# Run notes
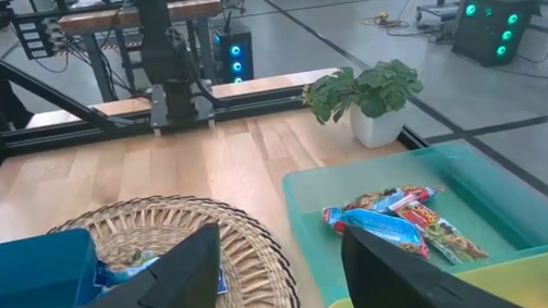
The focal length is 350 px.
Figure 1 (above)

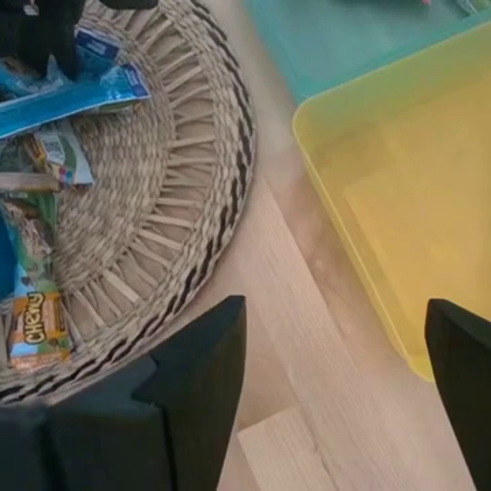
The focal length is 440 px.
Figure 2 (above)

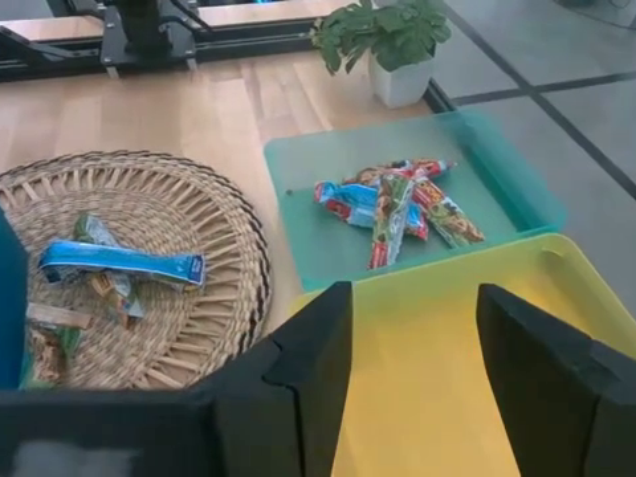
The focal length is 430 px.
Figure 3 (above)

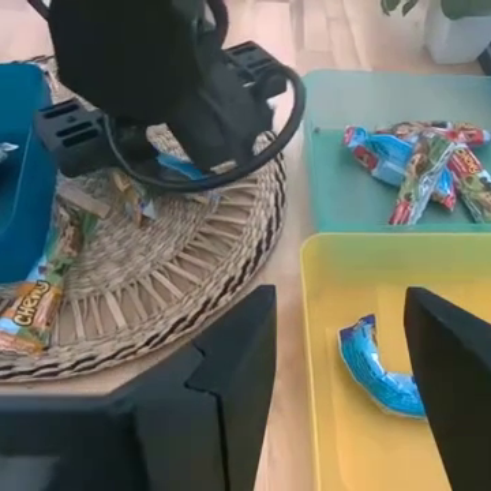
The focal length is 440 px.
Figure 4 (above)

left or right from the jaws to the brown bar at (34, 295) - Left
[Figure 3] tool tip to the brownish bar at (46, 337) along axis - 0.182 m
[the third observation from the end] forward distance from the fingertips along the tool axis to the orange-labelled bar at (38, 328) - 0.153 m
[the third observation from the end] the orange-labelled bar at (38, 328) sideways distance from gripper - Left 0.181 m
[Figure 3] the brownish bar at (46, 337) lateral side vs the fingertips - Left
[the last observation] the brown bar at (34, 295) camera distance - 0.313 m
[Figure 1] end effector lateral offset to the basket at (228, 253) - Left 0.036 m
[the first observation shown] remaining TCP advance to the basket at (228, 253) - 0.280 m
